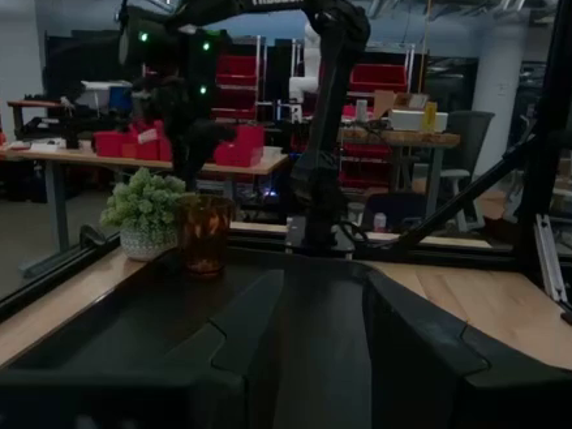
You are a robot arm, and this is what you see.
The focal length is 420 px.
the spot at pixel 396,13 minus the spot at pixel 322,158 depth (feet):
13.2
pixel of the small green potted plant:
143,207
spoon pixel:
not in this picture
